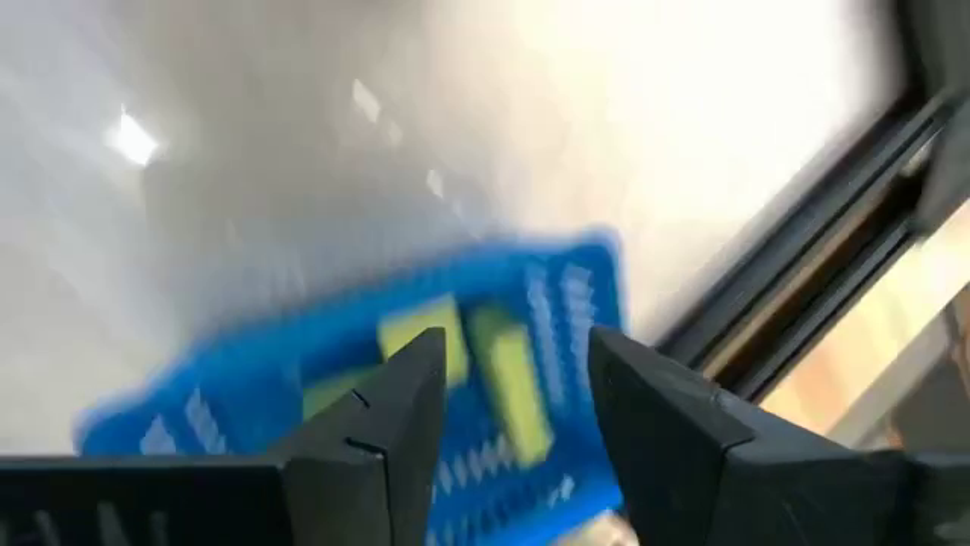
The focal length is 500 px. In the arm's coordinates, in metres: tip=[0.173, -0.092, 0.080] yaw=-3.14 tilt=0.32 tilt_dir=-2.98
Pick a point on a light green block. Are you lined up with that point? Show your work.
Light green block: at (500, 335)
Where the gripper would land: (473, 289)
Error right in the picture ≈ 0.018 m
Error up in the picture ≈ -0.029 m
Picture right, in the arm's axes = (cos(yaw), sin(yaw)) = (cos(-3.14), sin(-3.14)) = (-1.000, -0.002)
Picture up, in the arm's axes = (-sin(yaw), cos(yaw)) = (0.002, -1.000)
Move = error right × picture right + error up × picture up = 0.018 × (-1.000, -0.002) + (-0.029) × (0.002, -1.000) = (-0.018, 0.029) m
Goal = tip + move = (0.173, -0.092) + (-0.018, 0.029) = (0.155, -0.063) m
Distance to move = √((-0.018)² + 0.029²) = 0.034 m
Lined up (within 0.02 m)? 0.034 ≥ 0.02, so no
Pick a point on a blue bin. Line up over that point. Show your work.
Blue bin: at (220, 407)
Where the gripper would land: (473, 289)
Error right in the picture ≈ -0.083 m
Error up in the picture ≈ -0.053 m
Picture right, in the arm's axes = (cos(yaw), sin(yaw)) = (cos(-3.14), sin(-3.14)) = (-1.000, -0.002)
Picture up, in the arm's axes = (-sin(yaw), cos(yaw)) = (0.002, -1.000)
Move = error right × picture right + error up × picture up = -0.083 × (-1.000, -0.002) + (-0.053) × (0.002, -1.000) = (0.083, 0.053) m
Goal = tip + move = (0.173, -0.092) + (0.083, 0.053) = (0.256, -0.039) m
Distance to move = √(0.083² + 0.053²) = 0.098 m
Lined up already (within 0.02 m)? 0.098 ≥ 0.02, so no
